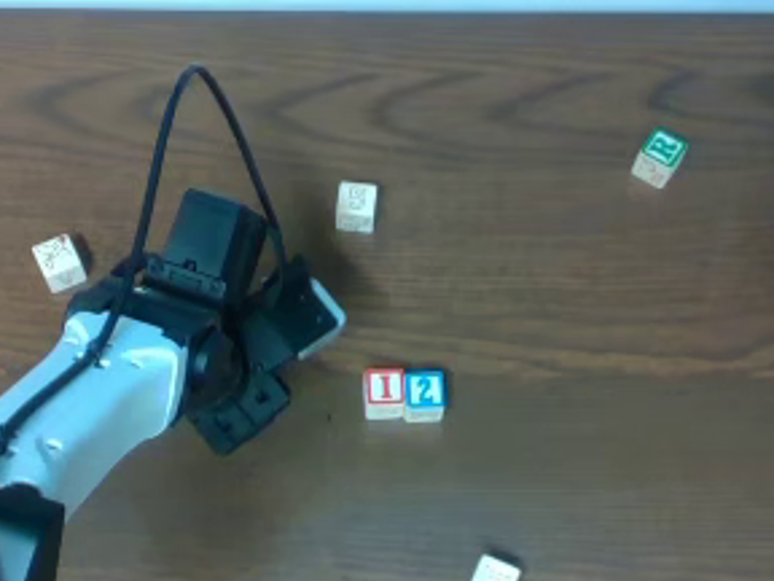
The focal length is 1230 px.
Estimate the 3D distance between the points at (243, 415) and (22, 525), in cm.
37.5
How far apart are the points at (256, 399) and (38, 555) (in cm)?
37.3
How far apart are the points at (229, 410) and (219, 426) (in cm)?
1.3
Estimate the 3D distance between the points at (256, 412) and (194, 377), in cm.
16.6
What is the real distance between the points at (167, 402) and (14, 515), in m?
0.179
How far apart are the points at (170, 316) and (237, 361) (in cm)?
14.0
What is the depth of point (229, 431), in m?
0.842
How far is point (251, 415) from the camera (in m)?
0.840
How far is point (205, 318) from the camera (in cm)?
66.7
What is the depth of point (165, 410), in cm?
64.8
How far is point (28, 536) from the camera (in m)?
0.472
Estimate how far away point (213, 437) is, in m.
0.843
